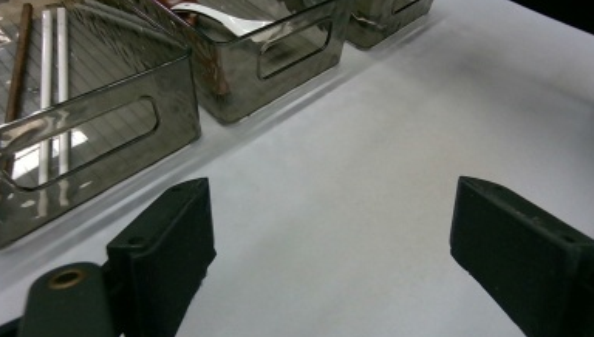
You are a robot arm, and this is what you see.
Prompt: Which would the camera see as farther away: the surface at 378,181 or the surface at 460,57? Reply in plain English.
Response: That would be the surface at 460,57.

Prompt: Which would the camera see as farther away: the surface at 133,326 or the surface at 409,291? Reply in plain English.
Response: That would be the surface at 409,291.

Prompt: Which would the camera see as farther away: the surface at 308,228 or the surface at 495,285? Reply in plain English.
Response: That would be the surface at 308,228.

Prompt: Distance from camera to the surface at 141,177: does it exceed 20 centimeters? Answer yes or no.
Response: Yes.

